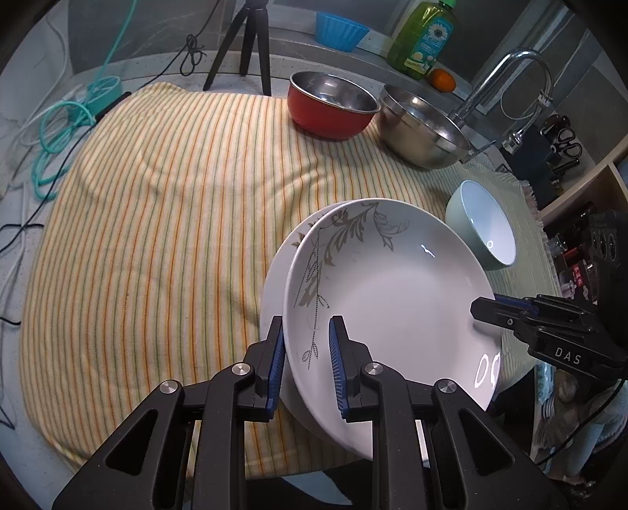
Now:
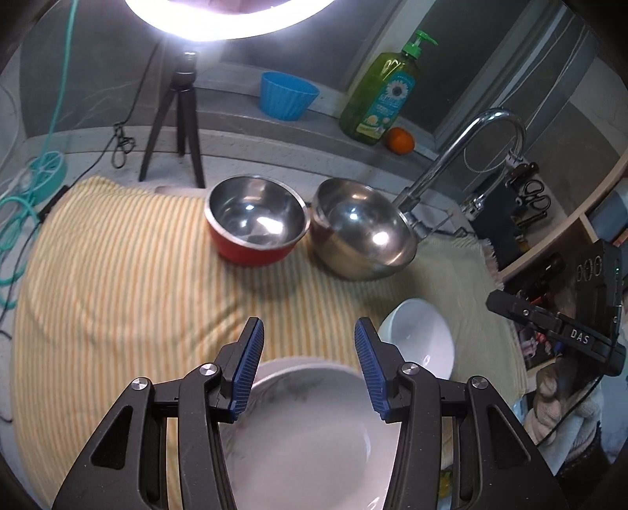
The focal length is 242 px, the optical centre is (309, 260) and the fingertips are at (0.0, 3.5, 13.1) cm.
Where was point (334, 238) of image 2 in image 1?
[406, 118]
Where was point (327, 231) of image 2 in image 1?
[398, 114]
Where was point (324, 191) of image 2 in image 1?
[389, 90]
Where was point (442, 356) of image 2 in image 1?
[506, 246]
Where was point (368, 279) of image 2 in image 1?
[431, 168]
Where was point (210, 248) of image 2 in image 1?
[287, 124]
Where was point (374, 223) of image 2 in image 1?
[431, 124]
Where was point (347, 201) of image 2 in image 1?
[408, 103]
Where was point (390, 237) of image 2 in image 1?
[447, 134]
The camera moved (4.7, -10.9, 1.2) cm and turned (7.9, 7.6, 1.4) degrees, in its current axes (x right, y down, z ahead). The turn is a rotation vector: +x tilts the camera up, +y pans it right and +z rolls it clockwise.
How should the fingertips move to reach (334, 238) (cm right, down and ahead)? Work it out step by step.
Match in image 1: (406, 118)
Lens distortion: too large to triangulate
Depth by eye ~ 24.2 cm
Right of the camera = (x - centre x) * depth / focal length = (334 - 309) * 24.2 / 242 = 2.5 cm
Down from the camera = (y - centre y) * depth / focal length = (238 - 260) * 24.2 / 242 = -2.2 cm
Offset = (right, down, depth) - fingertips = (2.5, -2.2, 24.2) - (0.0, 3.5, 13.1) = (2.5, -5.7, 11.1) cm
If I closed now, would that point be between the fingertips? no
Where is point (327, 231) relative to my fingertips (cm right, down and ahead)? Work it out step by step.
Match in image 1: (398, 114)
Lens distortion: too large to triangulate
Depth by eye ~ 24.5 cm
Right of the camera = (x - centre x) * depth / focal length = (327 - 309) * 24.5 / 242 = 1.8 cm
Down from the camera = (y - centre y) * depth / focal length = (231 - 260) * 24.5 / 242 = -2.9 cm
Offset = (right, down, depth) - fingertips = (1.8, -2.9, 24.5) - (0.0, 3.5, 13.1) = (1.8, -6.4, 11.4) cm
If I closed now, would that point be between the fingertips? no
